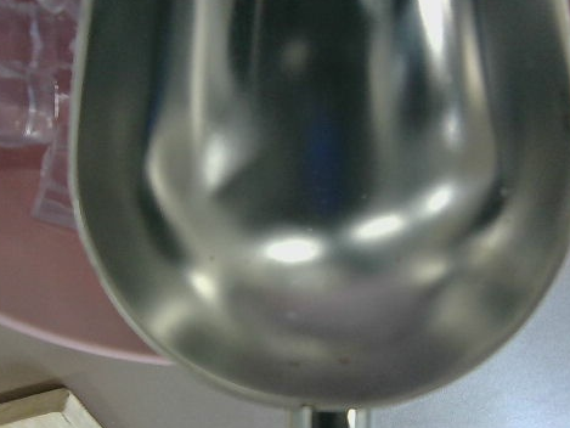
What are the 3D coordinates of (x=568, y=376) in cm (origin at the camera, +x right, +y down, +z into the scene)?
(16.9, 9.7, 33.5)

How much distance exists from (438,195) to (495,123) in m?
0.020

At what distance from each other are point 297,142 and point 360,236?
2.6cm

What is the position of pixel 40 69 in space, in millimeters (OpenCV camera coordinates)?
(-65, -38, 150)

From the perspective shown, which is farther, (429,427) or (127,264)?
(429,427)

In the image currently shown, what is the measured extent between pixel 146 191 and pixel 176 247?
0.014m

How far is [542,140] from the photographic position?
123 millimetres

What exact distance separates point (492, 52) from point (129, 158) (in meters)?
0.085

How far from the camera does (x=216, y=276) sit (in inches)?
4.84

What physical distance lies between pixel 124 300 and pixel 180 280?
13 millimetres

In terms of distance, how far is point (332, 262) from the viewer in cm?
12.5

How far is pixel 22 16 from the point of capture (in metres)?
0.145

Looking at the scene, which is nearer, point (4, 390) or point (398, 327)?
point (398, 327)

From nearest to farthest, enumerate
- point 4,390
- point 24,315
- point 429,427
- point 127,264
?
point 127,264 < point 24,315 < point 4,390 < point 429,427

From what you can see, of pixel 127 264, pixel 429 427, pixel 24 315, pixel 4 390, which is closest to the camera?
pixel 127 264

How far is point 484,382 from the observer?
1.084ft

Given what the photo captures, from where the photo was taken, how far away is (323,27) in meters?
0.134

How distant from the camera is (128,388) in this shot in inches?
11.92

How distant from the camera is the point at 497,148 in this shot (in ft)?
0.420

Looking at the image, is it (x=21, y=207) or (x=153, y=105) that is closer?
(x=153, y=105)

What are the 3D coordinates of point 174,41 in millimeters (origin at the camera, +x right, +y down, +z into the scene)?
(-25, -38, 127)

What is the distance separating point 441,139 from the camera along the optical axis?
13.2cm

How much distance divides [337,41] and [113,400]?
250mm
